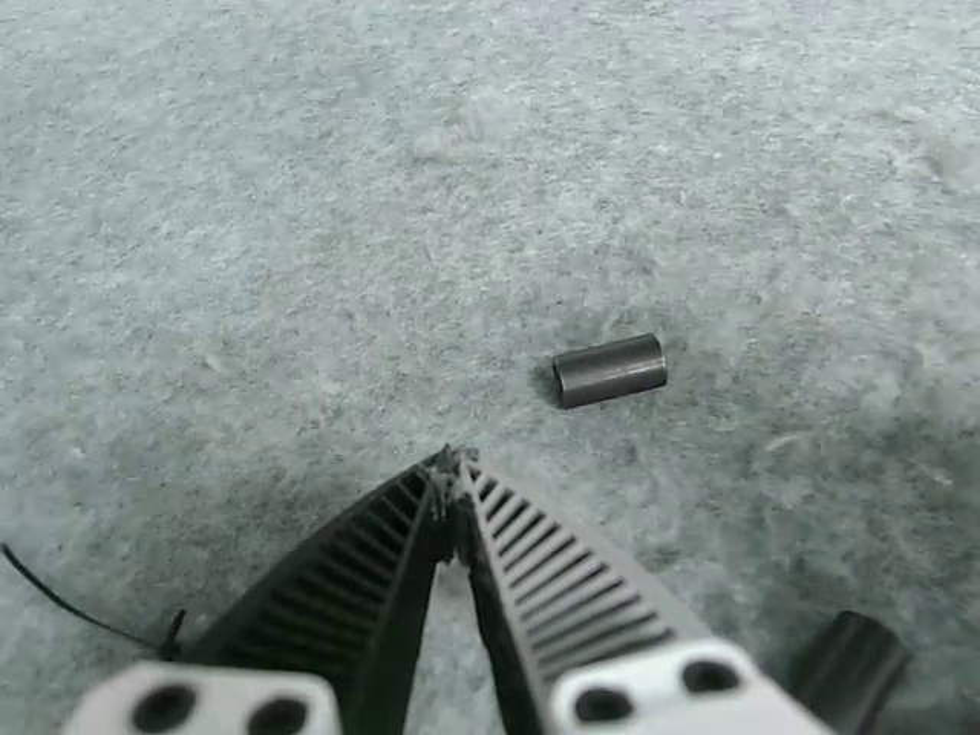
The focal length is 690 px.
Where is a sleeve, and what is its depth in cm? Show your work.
Pixel: (610, 369)
Opposite edges: (557, 382), (665, 358)
Size in the image = sqrt((665 - 557)^2 + (382 - 358)^2) = 111 px
Real size: about 3.5 cm
Depth = focal length * real size / size in the image = 690 * 3.5 / 111 = 21.8 cm
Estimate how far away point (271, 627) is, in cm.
8.7
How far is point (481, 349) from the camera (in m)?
0.243
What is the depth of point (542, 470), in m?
0.214
